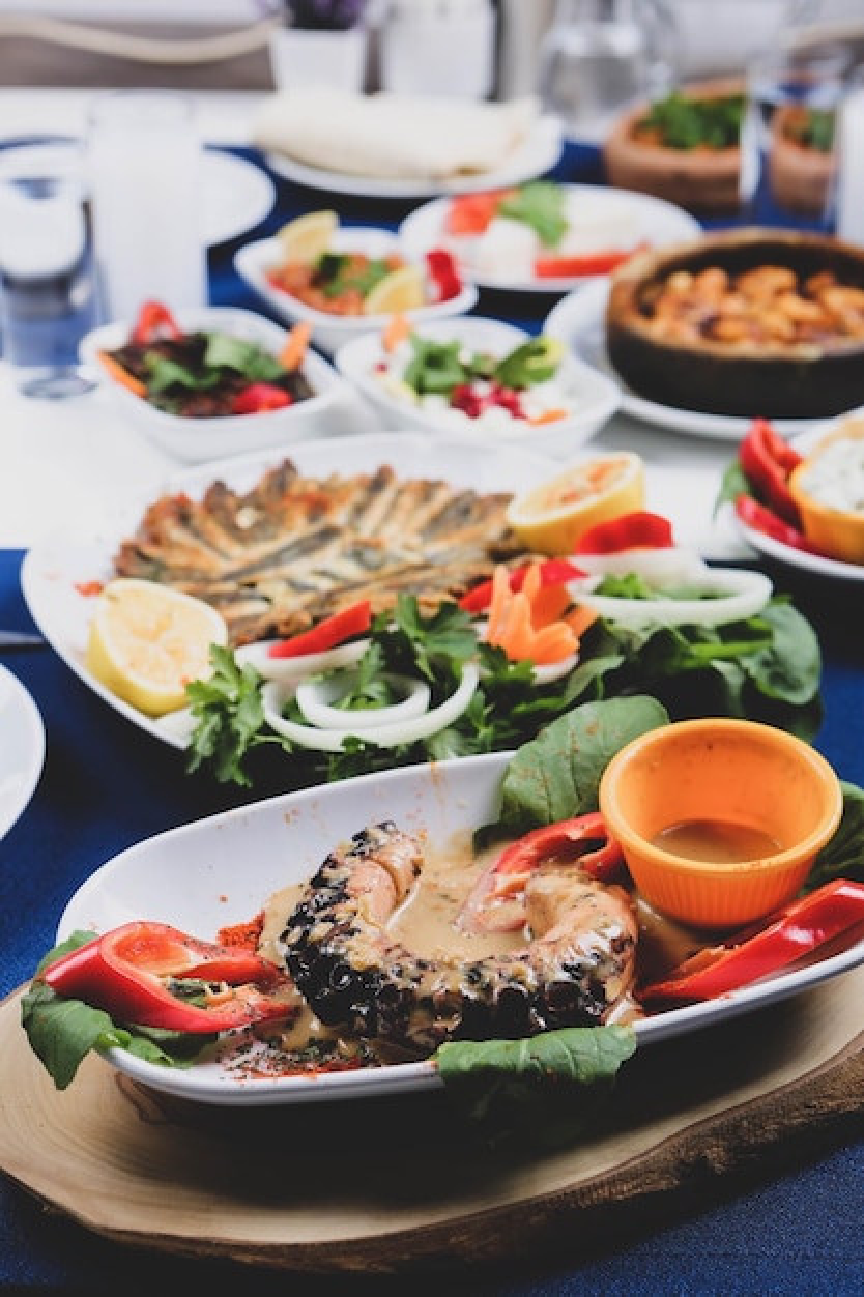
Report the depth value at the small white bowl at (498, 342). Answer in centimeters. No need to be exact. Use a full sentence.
The small white bowl at (498, 342) appears at a camera distance of 130 centimeters.
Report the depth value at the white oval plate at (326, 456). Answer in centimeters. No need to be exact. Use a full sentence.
The white oval plate at (326, 456) appears at a camera distance of 115 centimeters.
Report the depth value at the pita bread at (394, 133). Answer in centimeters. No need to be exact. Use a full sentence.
The pita bread at (394, 133) appears at a camera distance of 154 centimeters.
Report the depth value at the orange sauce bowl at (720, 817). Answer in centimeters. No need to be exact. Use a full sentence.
The orange sauce bowl at (720, 817) appears at a camera distance of 89 centimeters.
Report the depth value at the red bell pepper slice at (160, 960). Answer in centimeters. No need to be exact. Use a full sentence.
The red bell pepper slice at (160, 960) appears at a camera distance of 83 centimeters.
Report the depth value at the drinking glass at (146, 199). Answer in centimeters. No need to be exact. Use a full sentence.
The drinking glass at (146, 199) appears at a camera distance of 135 centimeters.
